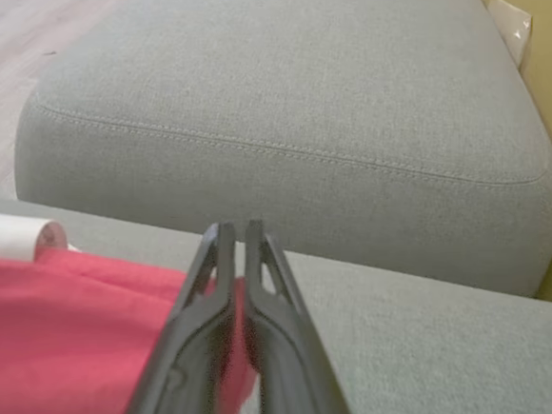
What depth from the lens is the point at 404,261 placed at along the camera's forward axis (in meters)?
0.443

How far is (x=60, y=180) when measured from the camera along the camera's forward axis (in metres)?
0.454

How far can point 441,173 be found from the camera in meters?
0.424

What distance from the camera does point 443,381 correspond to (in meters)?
0.225

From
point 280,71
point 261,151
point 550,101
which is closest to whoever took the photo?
point 261,151

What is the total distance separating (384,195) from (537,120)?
0.197m

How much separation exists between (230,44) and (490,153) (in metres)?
0.283

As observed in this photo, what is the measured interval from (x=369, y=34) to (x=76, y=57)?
0.333 m

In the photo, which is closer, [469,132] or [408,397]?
[408,397]

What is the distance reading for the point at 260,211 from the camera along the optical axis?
437 mm

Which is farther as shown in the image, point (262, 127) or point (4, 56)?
point (4, 56)

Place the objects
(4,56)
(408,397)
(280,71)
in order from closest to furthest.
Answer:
(408,397)
(280,71)
(4,56)

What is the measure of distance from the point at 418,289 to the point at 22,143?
0.405 m

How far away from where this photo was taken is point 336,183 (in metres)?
0.426

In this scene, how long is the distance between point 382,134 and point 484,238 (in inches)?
5.13

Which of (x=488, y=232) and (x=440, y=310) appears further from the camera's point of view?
(x=488, y=232)

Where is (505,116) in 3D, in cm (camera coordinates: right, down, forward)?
(22.5, -8.9, 47.8)

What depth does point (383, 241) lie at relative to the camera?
437mm

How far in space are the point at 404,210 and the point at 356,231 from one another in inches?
1.79

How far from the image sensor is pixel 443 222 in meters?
0.429

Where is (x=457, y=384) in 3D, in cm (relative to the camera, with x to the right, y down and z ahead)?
(8.3, 8.2, 22.5)

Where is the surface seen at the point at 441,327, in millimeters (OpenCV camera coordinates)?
(86, 64, 255)

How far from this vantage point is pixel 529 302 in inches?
11.95
